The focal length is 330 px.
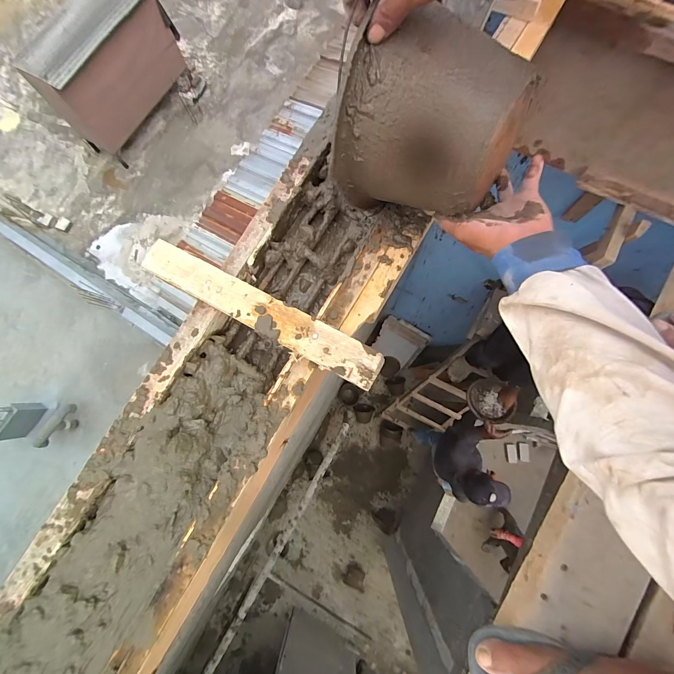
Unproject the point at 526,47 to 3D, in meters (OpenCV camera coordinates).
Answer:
(0.352, -0.536, 0.609)

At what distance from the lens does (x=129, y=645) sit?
0.422 m

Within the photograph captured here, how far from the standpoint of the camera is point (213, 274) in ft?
1.635

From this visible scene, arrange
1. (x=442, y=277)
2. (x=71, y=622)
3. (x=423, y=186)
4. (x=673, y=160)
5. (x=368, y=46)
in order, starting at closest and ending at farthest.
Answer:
(x=368, y=46), (x=423, y=186), (x=71, y=622), (x=673, y=160), (x=442, y=277)

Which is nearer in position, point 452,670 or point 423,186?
point 423,186

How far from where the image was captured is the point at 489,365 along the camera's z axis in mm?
2079

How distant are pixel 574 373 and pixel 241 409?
43.8 centimetres

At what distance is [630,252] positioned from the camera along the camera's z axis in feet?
4.370

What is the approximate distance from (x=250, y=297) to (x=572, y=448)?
0.416m

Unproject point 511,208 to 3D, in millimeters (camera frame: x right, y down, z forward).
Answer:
(215, -159, 404)

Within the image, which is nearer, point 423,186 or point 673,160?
point 423,186

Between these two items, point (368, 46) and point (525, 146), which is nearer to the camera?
point (368, 46)

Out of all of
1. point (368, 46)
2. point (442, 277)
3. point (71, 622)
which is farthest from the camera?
point (442, 277)

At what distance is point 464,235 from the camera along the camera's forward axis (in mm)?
396

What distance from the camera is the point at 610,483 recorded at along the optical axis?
23.3cm

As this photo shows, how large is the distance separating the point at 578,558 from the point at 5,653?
0.742 m

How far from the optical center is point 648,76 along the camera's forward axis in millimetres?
721

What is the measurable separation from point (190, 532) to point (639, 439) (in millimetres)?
506

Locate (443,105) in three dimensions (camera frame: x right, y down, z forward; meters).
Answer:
(0.107, -0.233, 0.330)

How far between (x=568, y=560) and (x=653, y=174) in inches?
40.19

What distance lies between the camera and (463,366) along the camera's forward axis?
2048mm

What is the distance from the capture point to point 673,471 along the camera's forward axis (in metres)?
0.208

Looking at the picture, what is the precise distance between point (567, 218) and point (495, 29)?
90.6 centimetres
